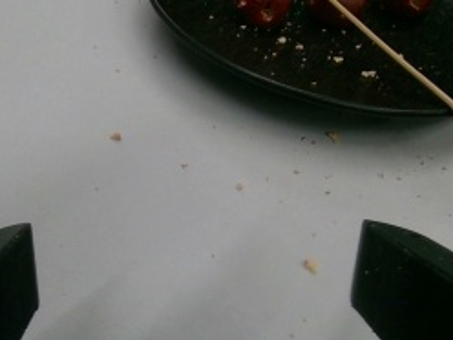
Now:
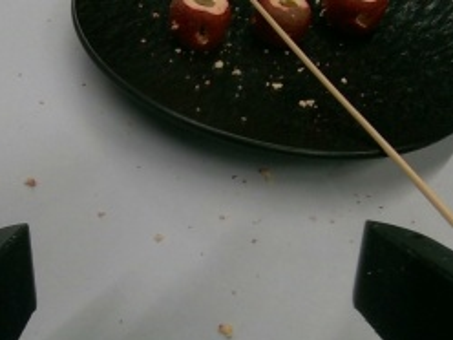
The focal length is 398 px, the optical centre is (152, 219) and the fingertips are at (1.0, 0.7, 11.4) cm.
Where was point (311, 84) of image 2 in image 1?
[369, 59]
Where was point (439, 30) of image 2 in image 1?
out of view
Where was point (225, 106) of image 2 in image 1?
[294, 73]
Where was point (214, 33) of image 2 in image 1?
[278, 10]
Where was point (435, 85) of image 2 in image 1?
out of view
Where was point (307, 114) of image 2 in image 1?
[370, 82]
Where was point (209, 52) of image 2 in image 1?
[271, 29]
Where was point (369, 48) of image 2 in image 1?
[422, 29]
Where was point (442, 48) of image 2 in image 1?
out of view
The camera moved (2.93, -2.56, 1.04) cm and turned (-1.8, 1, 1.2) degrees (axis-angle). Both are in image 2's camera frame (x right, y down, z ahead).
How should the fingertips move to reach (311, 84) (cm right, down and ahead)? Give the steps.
Same point in image 1: (369, 59)
Lens distortion: small
Without the rotation = (369, 59) rotated by (1.8, -1, -1.2) degrees = (359, 41)
Parallax in x = 359 - 311 = 48 px
Pixels from centre = 359 - 152 = 207 px
Depth = (focal length * move right - pixels from centre * move ahead) / parallax = (398 * 2.93 - 207 * 1.04) / 48 = (1166.14 - 215.28) / 48 = 950.86 / 48 = 19.8 cm
Right of the camera = (x - centre x) * depth / focal length = (311 - 152) * 19.8 / 398 = 7.9 cm
Down from the camera = (y - centre y) * depth / focal length = (84 - 219) * 19.8 / 398 = -6.7 cm
Offset = (right, down, depth) - fingertips = (7.9, -6.7, 19.8) - (1.0, 0.7, 11.4) = (6.9, -7.4, 8.4) cm
Would the fingertips close on that exact spot? no
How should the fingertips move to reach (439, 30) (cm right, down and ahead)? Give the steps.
Same point in image 1: out of view, so can't triangulate
Depth by eye: about 21.0 cm
Right of the camera: about 15.3 cm
Down from the camera: about -10.1 cm
Offset = (right, down, depth) - fingertips = (15.3, -10.1, 21.0) - (1.0, 0.7, 11.4) = (14.3, -10.8, 9.6) cm
Would the fingertips close on that exact spot? no
